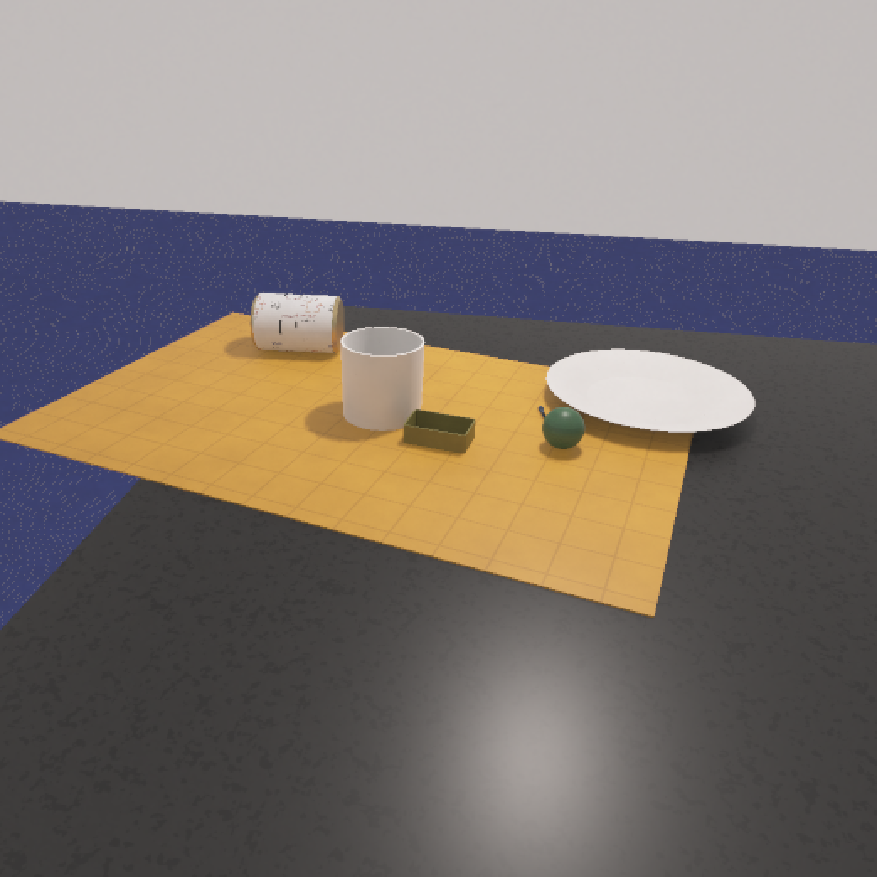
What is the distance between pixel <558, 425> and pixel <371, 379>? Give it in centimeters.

Around 19.5 centimetres.

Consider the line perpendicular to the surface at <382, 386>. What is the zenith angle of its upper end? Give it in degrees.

Around 89 degrees.

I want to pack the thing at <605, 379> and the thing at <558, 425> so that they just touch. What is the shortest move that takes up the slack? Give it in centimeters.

Around 2.7 centimetres.

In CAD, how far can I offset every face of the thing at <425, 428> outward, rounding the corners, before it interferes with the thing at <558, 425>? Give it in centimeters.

Around 6.8 centimetres.

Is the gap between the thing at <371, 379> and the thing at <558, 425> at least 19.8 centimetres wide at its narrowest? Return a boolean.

False

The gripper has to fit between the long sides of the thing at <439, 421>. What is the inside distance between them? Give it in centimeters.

Around 3.8 centimetres.

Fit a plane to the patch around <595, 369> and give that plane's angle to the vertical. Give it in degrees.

Around 70 degrees.

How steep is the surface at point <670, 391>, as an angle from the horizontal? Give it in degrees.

Around 1 degree.

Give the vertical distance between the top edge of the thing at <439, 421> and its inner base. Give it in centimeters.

Around 1.9 centimetres.

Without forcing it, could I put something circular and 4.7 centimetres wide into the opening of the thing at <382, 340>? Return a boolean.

True

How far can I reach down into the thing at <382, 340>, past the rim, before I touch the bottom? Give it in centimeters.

Around 8.2 centimetres.

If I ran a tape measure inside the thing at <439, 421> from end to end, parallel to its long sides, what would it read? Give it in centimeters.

Around 6.4 centimetres.

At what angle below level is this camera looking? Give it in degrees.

Around 28 degrees.

